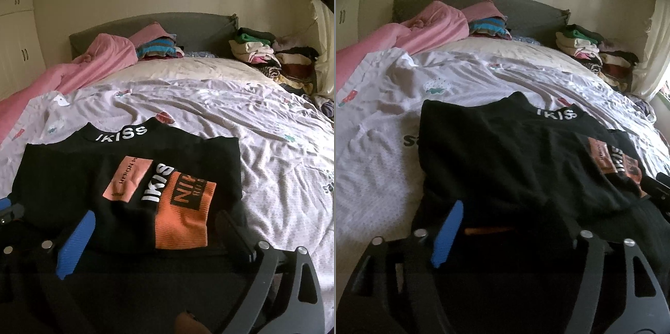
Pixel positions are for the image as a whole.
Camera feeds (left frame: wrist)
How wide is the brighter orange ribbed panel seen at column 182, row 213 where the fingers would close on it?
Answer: I'd put it at 5.1 centimeters.
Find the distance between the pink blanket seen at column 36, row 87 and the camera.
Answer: Close to 52.2 centimeters.
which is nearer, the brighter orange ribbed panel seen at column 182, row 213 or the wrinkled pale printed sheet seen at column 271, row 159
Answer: The brighter orange ribbed panel is closer to the camera.
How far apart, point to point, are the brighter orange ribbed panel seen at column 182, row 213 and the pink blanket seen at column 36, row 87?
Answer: About 83.4 centimeters.
